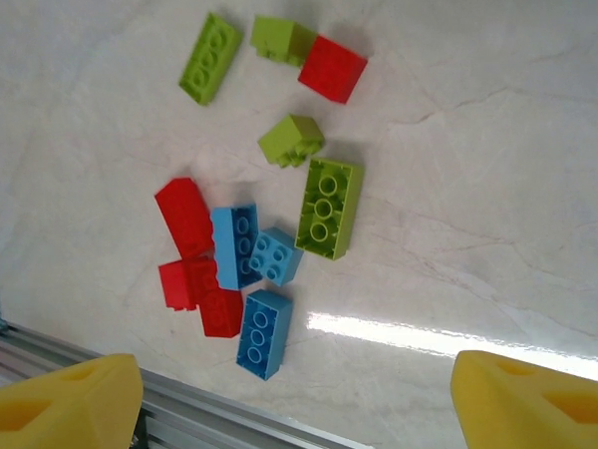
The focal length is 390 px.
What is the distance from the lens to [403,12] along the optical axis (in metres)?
0.24

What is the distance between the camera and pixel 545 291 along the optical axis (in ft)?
0.72

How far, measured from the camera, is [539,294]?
223 millimetres

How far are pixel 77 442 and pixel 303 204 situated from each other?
0.686 ft

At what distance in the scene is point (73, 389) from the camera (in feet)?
0.23

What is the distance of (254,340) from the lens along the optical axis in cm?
30.8

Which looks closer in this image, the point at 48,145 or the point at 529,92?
the point at 529,92

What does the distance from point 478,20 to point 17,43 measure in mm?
520

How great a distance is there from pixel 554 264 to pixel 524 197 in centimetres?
4.0

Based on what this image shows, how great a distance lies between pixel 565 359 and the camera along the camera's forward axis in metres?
0.22

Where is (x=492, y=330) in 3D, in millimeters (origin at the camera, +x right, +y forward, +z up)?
(117, 238, -64)

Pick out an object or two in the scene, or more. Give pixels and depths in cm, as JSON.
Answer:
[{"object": "legos", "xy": [235, 244], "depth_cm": 29.3}, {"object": "pale marbled counter", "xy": [472, 184], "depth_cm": 23.2}]

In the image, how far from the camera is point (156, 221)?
1.245ft

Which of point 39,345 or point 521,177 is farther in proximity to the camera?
point 39,345

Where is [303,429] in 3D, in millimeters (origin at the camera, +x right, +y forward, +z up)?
(4, 326, -172)

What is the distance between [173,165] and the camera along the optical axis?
35.7 cm

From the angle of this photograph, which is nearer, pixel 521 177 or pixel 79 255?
pixel 521 177

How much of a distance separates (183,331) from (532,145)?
0.33m
